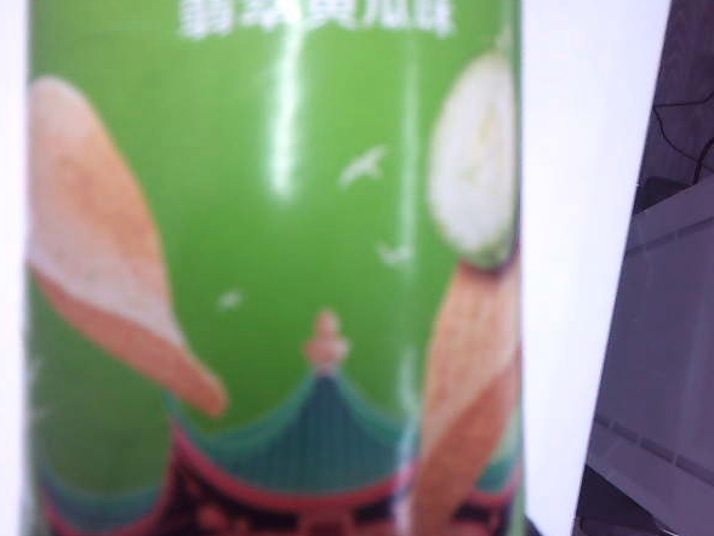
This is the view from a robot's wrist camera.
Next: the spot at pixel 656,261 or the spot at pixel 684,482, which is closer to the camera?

spot at pixel 684,482

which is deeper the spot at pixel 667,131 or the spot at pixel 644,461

spot at pixel 667,131

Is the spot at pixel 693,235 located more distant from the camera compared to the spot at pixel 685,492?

yes

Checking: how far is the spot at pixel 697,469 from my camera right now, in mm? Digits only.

449

